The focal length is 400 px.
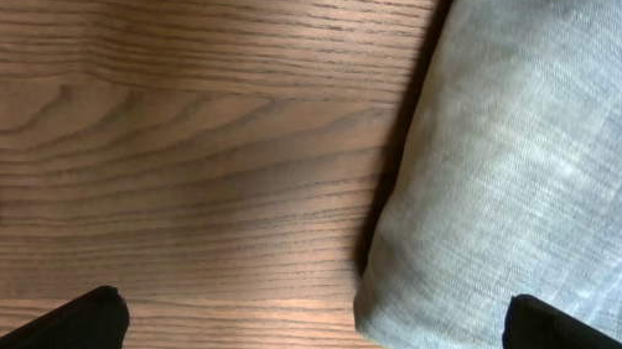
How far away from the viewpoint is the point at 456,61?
0.18m

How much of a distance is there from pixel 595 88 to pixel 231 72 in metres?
0.17

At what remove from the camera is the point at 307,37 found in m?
0.18

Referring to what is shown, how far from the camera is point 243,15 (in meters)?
0.18

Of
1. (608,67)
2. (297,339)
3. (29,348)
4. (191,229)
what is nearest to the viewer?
(29,348)

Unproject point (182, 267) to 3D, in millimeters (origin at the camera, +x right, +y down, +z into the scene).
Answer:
(-71, 52, 226)

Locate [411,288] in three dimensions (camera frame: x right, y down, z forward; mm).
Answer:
(49, 56, 196)

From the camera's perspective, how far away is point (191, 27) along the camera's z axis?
0.584ft

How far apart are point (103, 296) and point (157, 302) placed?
0.522 feet

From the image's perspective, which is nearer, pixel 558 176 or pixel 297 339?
pixel 558 176

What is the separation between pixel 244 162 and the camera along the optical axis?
0.20 meters

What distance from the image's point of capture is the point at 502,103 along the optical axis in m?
0.17

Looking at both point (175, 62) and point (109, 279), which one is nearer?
point (175, 62)

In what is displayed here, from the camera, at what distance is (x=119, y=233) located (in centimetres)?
21.4

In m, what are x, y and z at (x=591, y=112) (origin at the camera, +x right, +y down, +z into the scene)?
(0.129, -0.029, 0.181)

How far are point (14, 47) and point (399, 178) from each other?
0.610 ft

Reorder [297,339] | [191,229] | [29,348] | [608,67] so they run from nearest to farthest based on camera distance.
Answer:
[29,348]
[608,67]
[191,229]
[297,339]

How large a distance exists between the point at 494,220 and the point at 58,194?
0.702 ft

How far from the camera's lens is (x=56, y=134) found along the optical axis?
0.628 ft

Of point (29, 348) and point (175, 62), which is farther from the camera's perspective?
point (175, 62)

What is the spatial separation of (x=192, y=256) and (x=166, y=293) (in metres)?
0.03

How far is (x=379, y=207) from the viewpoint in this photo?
221 millimetres
